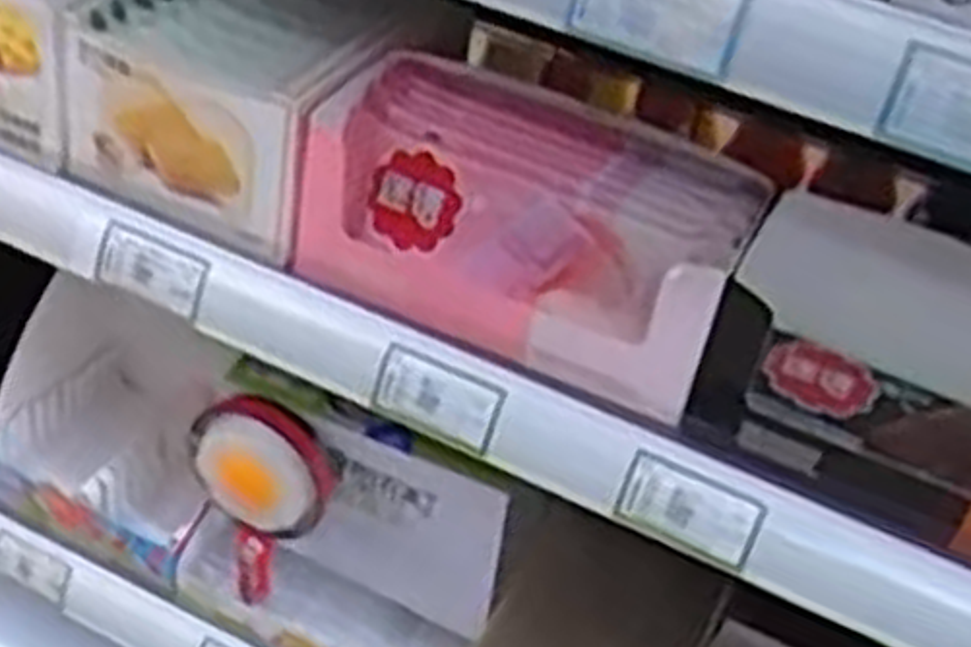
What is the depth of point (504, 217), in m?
0.637
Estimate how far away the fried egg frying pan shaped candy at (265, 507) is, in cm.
85.4
